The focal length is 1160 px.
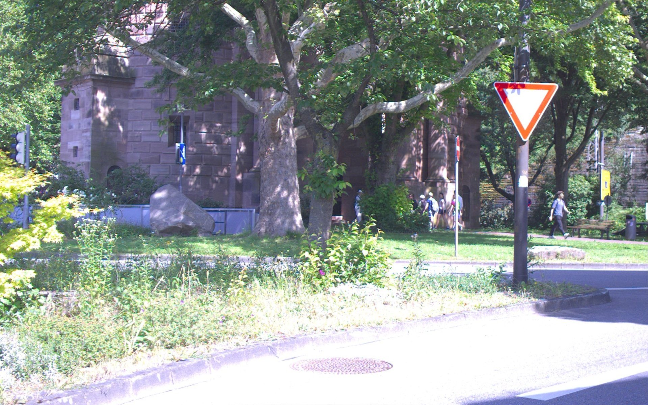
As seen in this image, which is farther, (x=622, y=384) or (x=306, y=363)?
(x=306, y=363)

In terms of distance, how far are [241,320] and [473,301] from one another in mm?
3576

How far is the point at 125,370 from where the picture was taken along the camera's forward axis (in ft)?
27.4

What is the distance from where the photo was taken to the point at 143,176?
46.0m

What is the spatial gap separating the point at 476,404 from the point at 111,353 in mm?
2723

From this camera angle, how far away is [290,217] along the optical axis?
30.4 metres

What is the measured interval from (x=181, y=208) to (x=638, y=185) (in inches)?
2085

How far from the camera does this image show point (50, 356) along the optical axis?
8.21m

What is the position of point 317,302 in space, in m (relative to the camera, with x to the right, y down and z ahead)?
(-0.04, 1.04, 11.55)

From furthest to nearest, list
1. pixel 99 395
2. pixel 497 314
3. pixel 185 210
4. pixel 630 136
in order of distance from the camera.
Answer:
pixel 630 136
pixel 185 210
pixel 497 314
pixel 99 395

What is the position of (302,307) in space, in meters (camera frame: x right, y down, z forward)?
(-0.20, 1.10, 11.71)

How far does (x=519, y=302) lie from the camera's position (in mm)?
13332

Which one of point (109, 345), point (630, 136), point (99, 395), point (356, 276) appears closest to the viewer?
point (99, 395)

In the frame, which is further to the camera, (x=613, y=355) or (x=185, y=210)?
(x=185, y=210)

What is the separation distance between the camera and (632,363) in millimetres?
9755

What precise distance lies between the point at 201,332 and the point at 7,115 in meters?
66.2

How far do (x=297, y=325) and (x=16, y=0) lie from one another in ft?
224

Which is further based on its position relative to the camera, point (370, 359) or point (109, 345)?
point (370, 359)

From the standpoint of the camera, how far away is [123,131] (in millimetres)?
50924

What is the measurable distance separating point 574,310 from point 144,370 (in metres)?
6.64

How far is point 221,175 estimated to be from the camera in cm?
5105

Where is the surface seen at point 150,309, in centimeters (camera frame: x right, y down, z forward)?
(-166, 107, 1123)

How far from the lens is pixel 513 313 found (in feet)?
41.5
